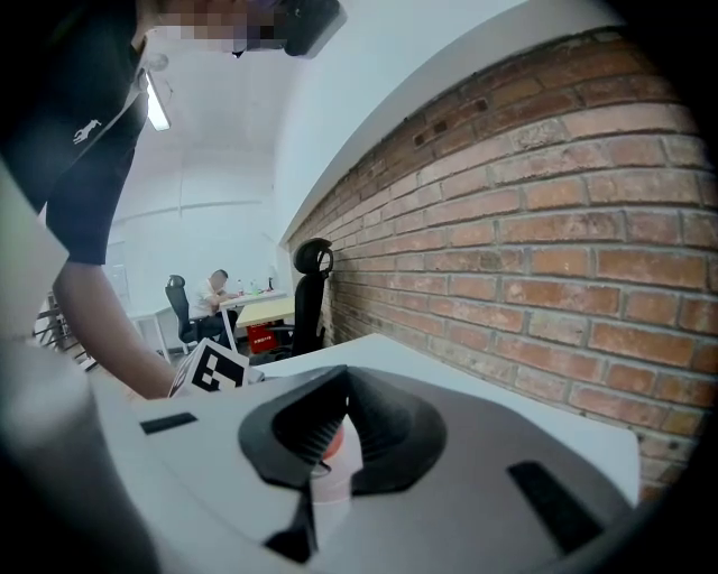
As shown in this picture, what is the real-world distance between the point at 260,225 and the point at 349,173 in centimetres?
192.5

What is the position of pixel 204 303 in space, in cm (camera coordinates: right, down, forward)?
(-158.8, 18.6, 144.0)

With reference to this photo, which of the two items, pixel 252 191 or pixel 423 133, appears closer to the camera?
pixel 423 133

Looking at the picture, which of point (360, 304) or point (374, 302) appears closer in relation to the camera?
point (374, 302)

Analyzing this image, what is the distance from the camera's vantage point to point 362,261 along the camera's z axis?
2.227 feet

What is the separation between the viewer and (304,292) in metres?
0.64

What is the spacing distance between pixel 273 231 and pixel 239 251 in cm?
53.2

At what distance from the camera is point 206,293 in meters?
1.45

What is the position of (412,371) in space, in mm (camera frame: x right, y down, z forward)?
(144, 219, 393)

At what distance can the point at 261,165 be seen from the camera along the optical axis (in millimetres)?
1999

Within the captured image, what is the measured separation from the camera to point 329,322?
43.47 inches

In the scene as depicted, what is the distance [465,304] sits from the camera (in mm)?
344

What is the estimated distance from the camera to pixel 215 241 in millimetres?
1806

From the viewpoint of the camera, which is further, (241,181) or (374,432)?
(241,181)

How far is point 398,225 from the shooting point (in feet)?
1.61

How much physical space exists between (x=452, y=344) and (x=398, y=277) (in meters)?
0.25

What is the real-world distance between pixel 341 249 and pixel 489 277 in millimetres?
665

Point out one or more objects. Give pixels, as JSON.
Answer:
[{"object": "apple", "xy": [333, 445]}]
